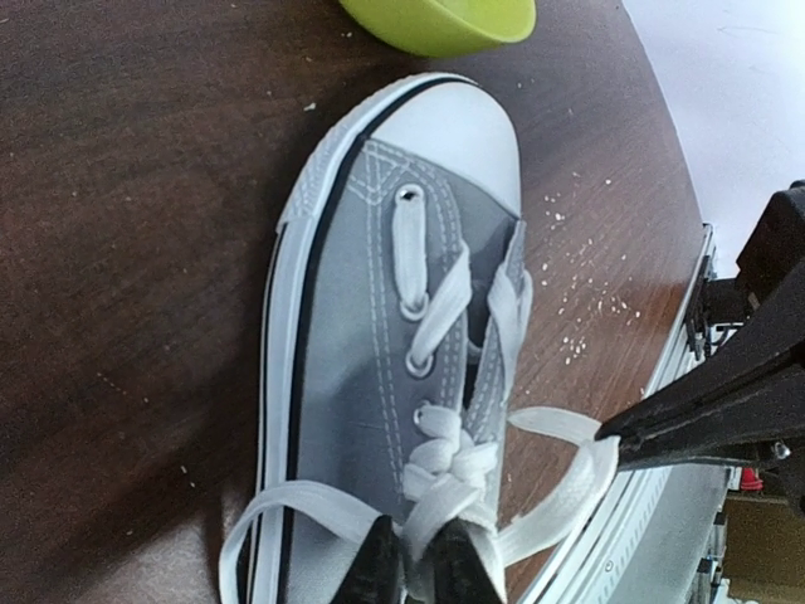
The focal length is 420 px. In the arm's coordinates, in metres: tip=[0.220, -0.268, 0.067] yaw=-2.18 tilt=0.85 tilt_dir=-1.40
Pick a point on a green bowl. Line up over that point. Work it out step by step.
Green bowl: pixel (429, 28)
Where the gripper would land: (366, 510)
Gap right in the picture: about 0.019 m
Gap up in the picture: about 0.169 m
Picture right, in the arm's axes = (cos(yaw), sin(yaw)) = (cos(-2.18), sin(-2.18)) = (-0.572, -0.820)
Picture up, in the arm's axes = (-sin(yaw), cos(yaw)) = (0.820, -0.572)
Move = gap right * picture right + gap up * picture up = 0.019 * (-0.572, -0.820) + 0.169 * (0.820, -0.572) = (0.128, -0.112) m
Goal = tip + move = (0.220, -0.268) + (0.128, -0.112) = (0.348, -0.380) m
Length of the move = sqrt(0.128^2 + (-0.112)^2) = 0.170 m
Lined up before the move (within 0.02 m)? 0.170 >= 0.02, so no
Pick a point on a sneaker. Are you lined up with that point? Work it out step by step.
Sneaker: pixel (398, 295)
Where the gripper would land: (366, 510)
Gap right in the picture: about 0.009 m
Gap up in the picture: about 0.062 m
Picture right, in the arm's axes = (cos(yaw), sin(yaw)) = (cos(-2.18), sin(-2.18)) = (-0.572, -0.820)
Picture up, in the arm's axes = (-sin(yaw), cos(yaw)) = (0.820, -0.572)
Move = gap right * picture right + gap up * picture up = 0.009 * (-0.572, -0.820) + 0.062 * (0.820, -0.572) = (0.046, -0.043) m
Goal = tip + move = (0.220, -0.268) + (0.046, -0.043) = (0.266, -0.311) m
Length of the move = sqrt(0.046^2 + (-0.043)^2) = 0.063 m
Lined up (within 0.02 m)? 0.063 >= 0.02, so no
